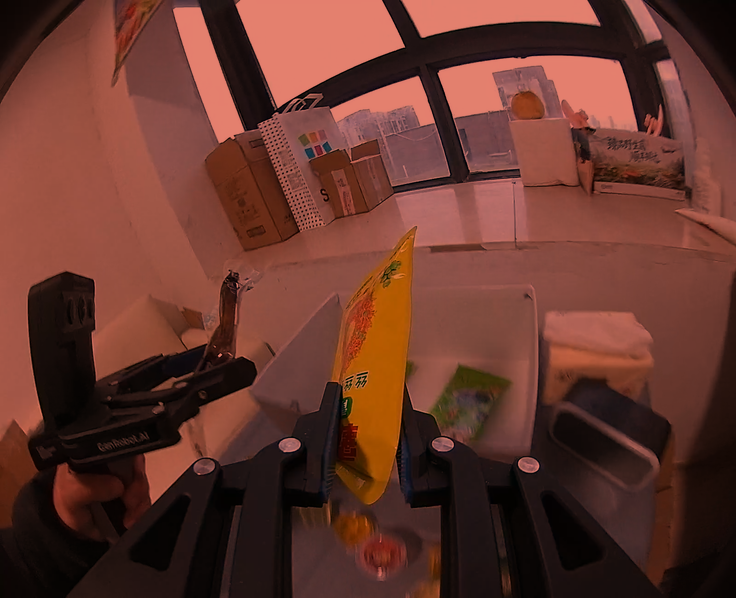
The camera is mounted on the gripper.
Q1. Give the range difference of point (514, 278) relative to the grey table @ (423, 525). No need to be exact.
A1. 0.17 m

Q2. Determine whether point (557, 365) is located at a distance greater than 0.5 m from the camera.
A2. no

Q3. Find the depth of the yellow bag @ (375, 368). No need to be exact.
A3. 0.10 m

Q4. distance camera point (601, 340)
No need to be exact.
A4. 0.20 m

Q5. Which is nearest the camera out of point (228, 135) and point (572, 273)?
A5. point (572, 273)

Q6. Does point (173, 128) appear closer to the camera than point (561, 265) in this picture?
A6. no

